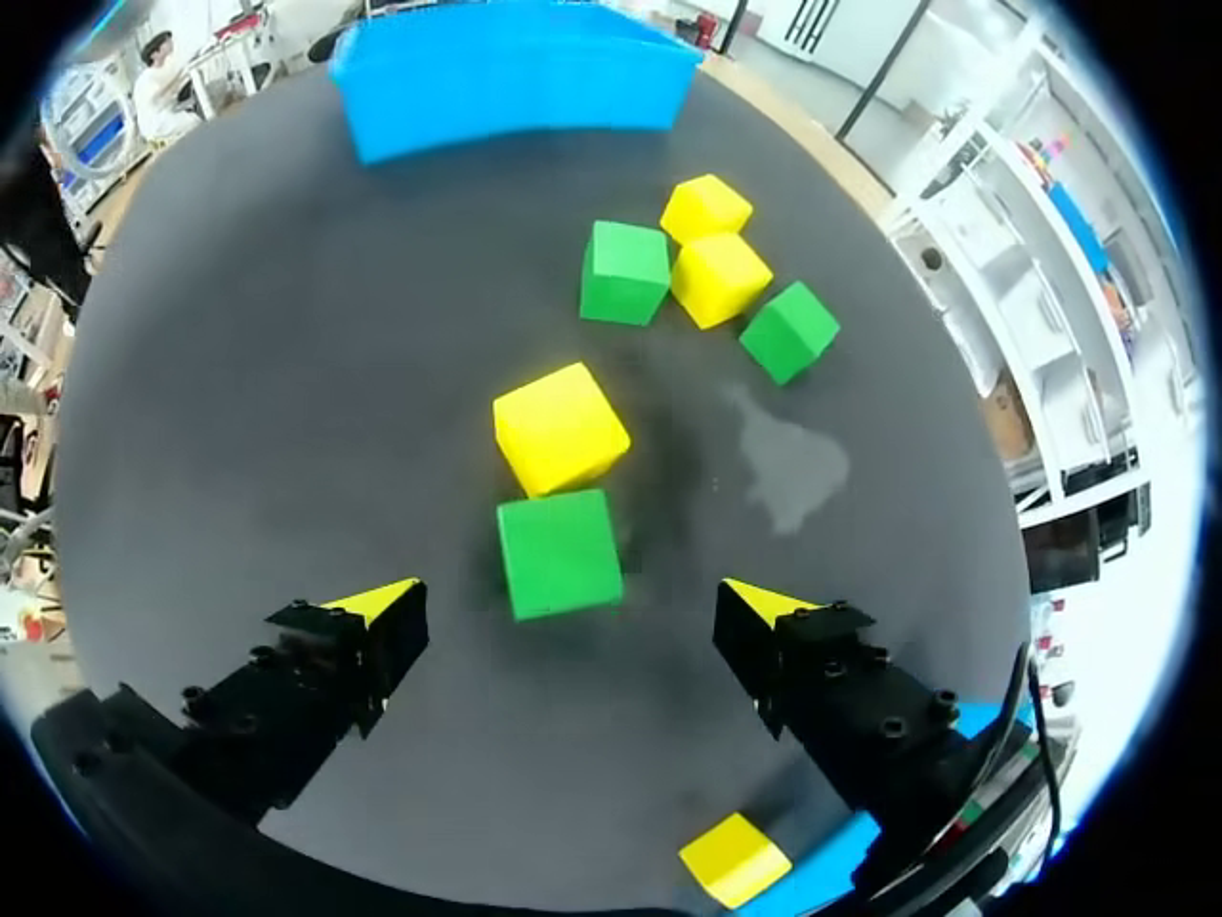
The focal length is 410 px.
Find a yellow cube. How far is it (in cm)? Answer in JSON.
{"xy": [562, 434], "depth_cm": 10.3}
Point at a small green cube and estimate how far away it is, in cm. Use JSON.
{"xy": [625, 268], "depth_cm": 13.1}
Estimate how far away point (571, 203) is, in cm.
16.7
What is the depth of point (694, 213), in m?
0.16
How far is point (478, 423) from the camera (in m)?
0.13
